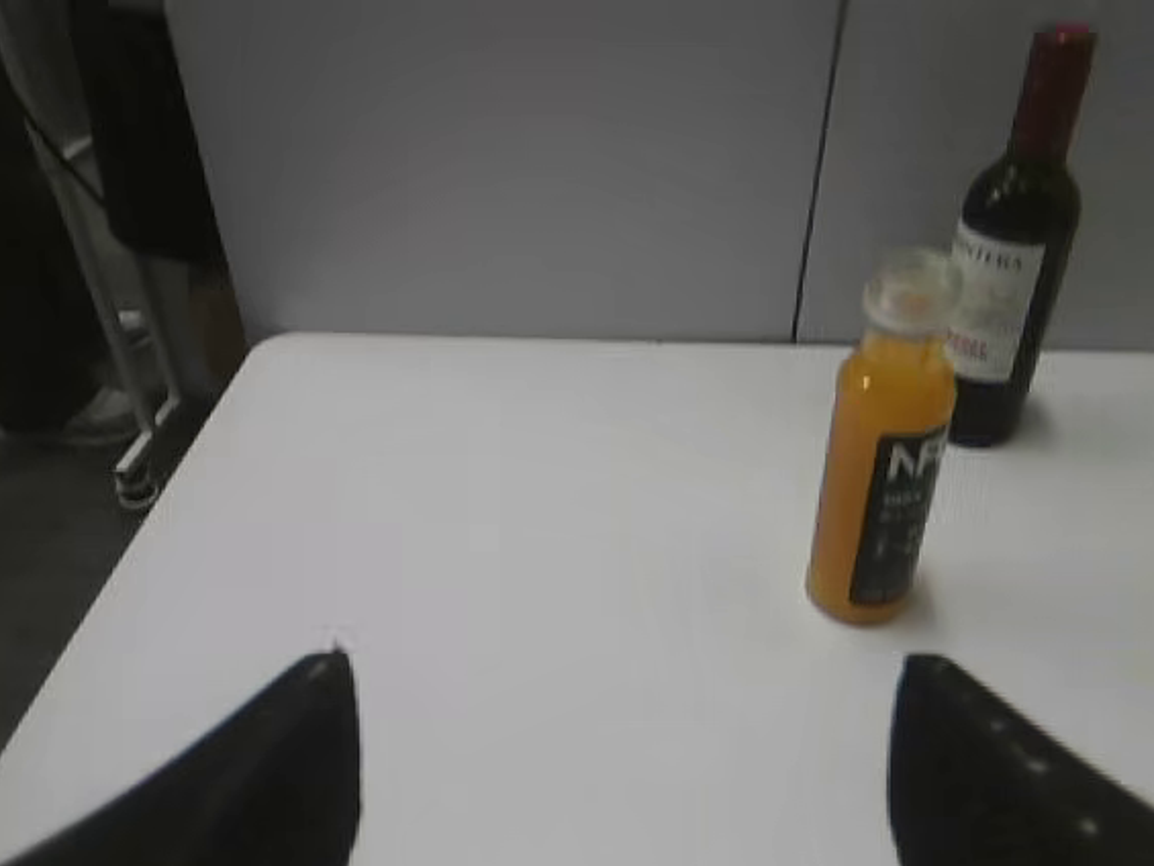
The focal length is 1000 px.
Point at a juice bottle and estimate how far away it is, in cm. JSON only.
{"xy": [895, 389], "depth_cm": 45.0}
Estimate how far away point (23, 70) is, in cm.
161.2
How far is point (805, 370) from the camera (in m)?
0.732
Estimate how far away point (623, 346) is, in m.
0.769
